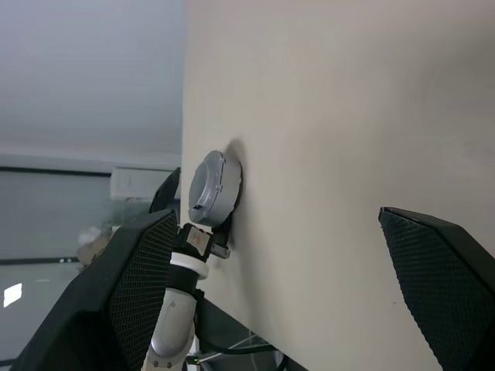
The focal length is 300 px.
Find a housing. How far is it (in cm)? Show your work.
Pixel: (210, 189)
Edge pixels: (206, 226), (225, 152)
Apparent size = √((225 - 206)² + (226 - 152)²) = 76 px
Real size ≈ 8.9 cm
Distance = focal length × real size / apparent size = 300 × 8.9 / 76 = 35.1 cm
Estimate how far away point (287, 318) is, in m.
0.251
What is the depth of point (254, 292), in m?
0.312
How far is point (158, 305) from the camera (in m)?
0.083
